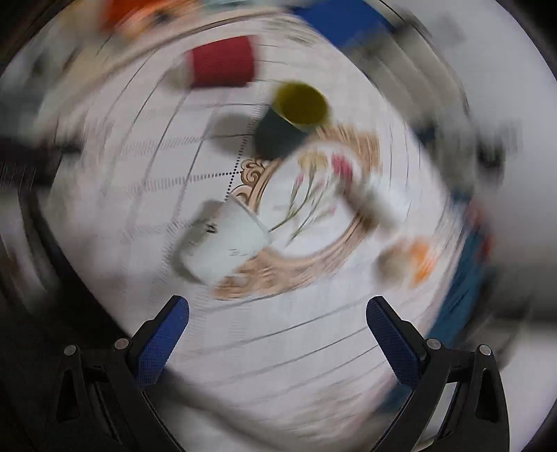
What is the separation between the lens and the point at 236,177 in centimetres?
27.2

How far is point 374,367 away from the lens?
35.6 centimetres

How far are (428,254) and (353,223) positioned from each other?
0.151 m

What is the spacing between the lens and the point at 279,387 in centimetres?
28.5

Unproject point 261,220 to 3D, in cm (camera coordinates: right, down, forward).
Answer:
(-2.0, -2.1, 28.2)

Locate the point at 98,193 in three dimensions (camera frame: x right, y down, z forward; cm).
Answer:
(-23.4, -5.7, 20.6)

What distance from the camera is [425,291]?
41.2 centimetres

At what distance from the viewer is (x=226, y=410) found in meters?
0.253

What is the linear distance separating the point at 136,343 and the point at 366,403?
0.525 metres

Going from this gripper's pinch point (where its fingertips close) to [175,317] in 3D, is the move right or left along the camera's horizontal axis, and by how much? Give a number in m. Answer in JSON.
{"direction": "left", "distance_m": 0.053}

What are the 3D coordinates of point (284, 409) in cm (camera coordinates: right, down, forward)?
(1.4, 30.4, 28.7)

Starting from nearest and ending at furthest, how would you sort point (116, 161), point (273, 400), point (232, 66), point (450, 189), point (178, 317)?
1. point (178, 317)
2. point (116, 161)
3. point (232, 66)
4. point (273, 400)
5. point (450, 189)

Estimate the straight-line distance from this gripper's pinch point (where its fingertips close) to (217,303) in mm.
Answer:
160

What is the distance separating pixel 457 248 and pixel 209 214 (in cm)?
67.8

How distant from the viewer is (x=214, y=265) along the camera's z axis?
8.70 inches

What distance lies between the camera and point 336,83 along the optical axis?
335 millimetres

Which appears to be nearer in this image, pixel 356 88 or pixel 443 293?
pixel 356 88

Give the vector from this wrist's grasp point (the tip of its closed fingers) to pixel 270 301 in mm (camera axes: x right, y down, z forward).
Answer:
(-9, 53, 155)

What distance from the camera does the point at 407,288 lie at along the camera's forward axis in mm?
385

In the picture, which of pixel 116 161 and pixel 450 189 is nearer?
pixel 116 161

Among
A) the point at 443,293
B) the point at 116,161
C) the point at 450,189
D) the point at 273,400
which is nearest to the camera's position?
the point at 116,161

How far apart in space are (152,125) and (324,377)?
1.585 ft

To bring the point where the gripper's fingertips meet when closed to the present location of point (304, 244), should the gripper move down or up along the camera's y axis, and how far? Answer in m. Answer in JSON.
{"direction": "up", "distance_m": 0.025}

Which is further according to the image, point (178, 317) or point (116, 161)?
point (116, 161)

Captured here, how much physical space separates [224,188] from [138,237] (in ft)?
0.422

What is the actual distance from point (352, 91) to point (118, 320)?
0.568 meters

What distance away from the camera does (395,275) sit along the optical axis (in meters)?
0.331
